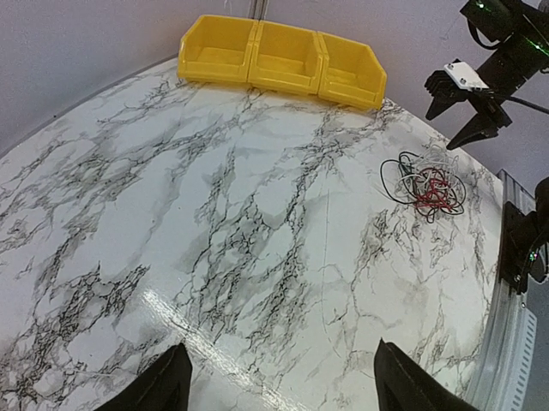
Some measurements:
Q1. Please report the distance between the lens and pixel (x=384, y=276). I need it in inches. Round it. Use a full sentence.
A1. The z-distance from the camera to pixel (x=384, y=276) is 13 inches.

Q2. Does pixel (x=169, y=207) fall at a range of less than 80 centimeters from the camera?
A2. yes

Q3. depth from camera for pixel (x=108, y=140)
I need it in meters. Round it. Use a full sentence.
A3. Pixel (x=108, y=140) lies at roughly 0.36 meters from the camera.

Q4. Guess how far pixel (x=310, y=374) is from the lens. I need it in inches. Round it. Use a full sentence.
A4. In camera coordinates, pixel (x=310, y=374) has a depth of 10 inches.

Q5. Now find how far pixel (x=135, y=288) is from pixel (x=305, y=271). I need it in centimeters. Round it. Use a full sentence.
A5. distance from pixel (x=305, y=271) to pixel (x=135, y=288) is roughly 18 centimeters

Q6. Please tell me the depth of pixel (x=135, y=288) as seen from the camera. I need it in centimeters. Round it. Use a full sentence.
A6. The distance from the camera to pixel (x=135, y=288) is 26 centimeters.

